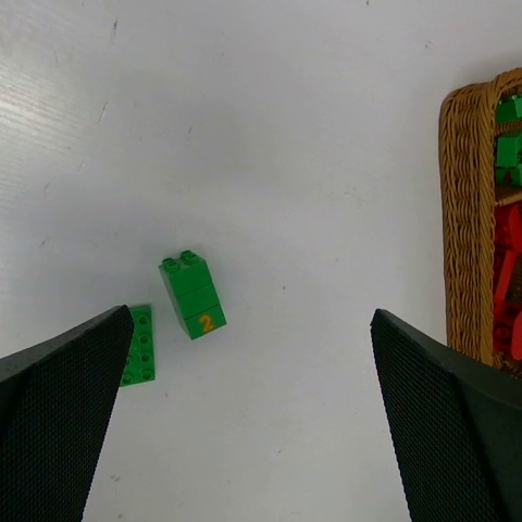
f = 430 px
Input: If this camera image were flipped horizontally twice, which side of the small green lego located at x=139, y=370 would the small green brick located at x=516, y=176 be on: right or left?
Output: Right.
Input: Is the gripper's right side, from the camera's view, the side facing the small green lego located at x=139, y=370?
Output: No.
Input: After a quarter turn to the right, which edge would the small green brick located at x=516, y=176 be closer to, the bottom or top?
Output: Bottom.
